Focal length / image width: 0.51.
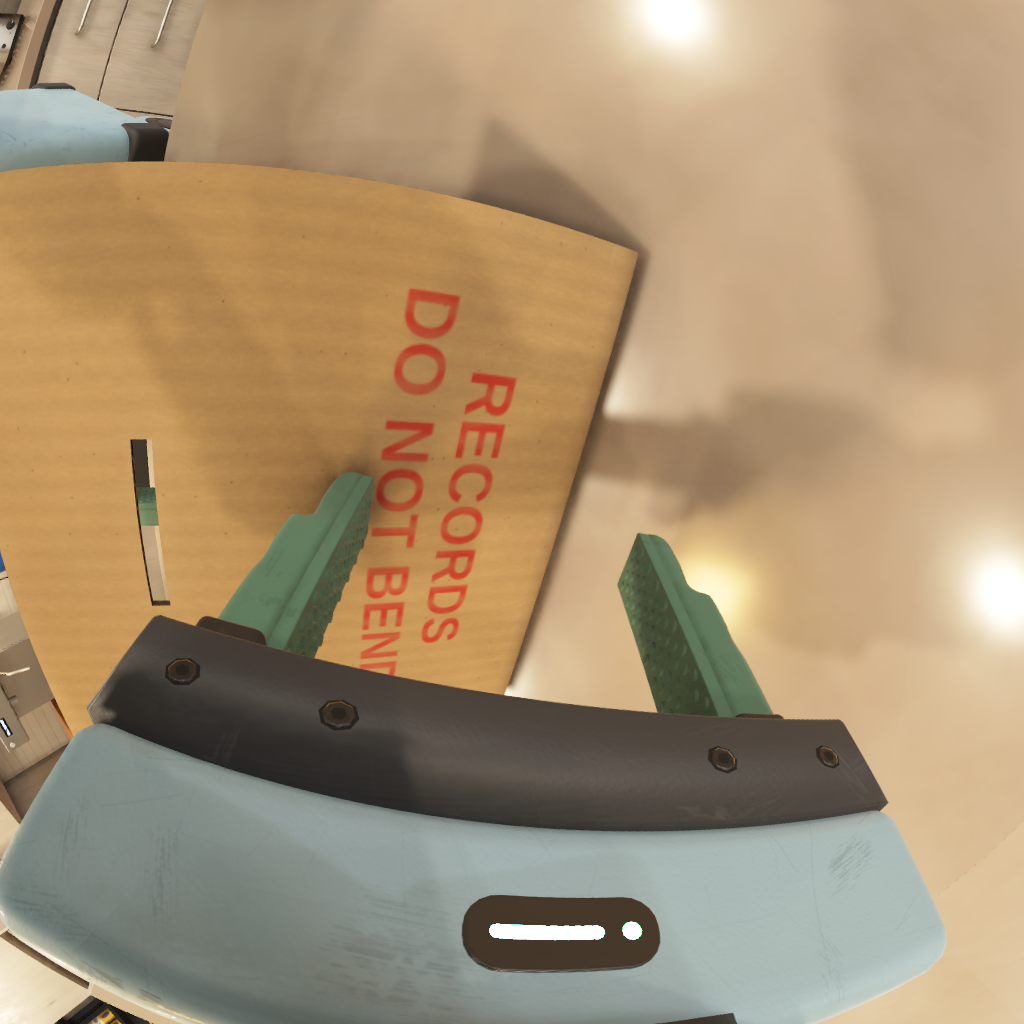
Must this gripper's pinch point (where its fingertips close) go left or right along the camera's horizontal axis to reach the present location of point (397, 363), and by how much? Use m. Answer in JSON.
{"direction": "left", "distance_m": 0.028}

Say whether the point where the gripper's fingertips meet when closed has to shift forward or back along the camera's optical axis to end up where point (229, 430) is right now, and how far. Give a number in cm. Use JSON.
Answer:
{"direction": "back", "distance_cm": 3.0}

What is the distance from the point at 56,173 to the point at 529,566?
0.20 m

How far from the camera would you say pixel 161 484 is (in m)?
0.12

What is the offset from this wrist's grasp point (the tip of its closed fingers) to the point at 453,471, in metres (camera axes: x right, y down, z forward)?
(-0.015, -0.019, 0.006)

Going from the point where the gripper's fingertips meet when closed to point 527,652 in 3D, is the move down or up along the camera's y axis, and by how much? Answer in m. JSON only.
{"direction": "down", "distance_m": 0.056}

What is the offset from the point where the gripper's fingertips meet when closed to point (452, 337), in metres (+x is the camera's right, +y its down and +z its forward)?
(-0.014, -0.055, -0.016)

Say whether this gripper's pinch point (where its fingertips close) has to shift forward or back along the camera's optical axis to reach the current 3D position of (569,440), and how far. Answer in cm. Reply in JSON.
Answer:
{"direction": "forward", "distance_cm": 1.9}

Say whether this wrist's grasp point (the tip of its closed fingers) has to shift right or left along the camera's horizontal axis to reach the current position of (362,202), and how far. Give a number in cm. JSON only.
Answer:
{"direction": "left", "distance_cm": 3.4}

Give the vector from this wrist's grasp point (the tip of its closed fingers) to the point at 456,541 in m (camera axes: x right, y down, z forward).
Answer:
(-0.016, 0.003, 0.020)

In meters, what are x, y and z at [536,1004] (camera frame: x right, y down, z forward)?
(0.002, 0.041, 0.030)

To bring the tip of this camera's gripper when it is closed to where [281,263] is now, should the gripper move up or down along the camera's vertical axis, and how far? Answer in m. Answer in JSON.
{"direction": "up", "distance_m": 0.067}

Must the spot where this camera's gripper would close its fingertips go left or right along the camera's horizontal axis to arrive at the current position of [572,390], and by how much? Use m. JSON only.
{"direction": "right", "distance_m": 0.022}

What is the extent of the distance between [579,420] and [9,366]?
17.3 centimetres

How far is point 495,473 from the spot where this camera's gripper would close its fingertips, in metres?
0.02

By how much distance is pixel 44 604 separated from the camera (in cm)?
11.5

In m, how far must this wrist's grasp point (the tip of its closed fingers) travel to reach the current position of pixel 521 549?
0.04

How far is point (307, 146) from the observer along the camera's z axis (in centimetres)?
19.4

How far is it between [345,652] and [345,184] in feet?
0.49

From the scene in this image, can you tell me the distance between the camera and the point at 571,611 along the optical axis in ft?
0.68
